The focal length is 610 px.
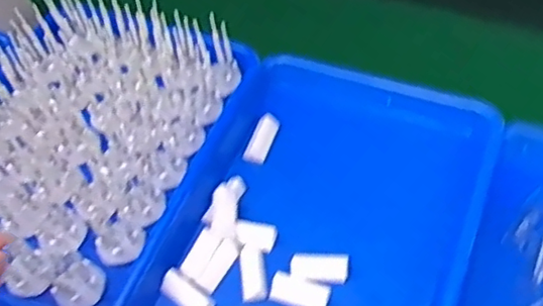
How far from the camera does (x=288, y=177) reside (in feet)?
1.906

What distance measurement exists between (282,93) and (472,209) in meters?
0.219

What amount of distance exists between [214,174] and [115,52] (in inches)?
6.94

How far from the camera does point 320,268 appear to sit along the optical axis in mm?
505

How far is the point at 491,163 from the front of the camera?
1.770 ft

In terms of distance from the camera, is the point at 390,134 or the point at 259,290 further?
the point at 390,134

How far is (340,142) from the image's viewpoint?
0.592 m

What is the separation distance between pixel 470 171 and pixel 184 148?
26.3 centimetres

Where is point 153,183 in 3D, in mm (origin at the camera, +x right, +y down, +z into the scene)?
(-104, 27, 554)

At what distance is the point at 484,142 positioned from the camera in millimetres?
552

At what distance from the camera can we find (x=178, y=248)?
52.0cm

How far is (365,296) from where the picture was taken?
49.0cm

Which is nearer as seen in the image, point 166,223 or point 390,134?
point 166,223

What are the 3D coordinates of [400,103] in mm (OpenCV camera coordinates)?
(126, -48, 594)

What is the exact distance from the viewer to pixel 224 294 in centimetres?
50.6

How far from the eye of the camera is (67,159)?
0.590 m

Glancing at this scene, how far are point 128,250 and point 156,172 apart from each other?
0.080m

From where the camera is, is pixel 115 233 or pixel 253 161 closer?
pixel 115 233

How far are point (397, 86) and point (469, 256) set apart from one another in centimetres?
19.5

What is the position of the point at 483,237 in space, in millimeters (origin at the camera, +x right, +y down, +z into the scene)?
(182, 72, 511)

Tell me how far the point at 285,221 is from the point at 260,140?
0.086 meters
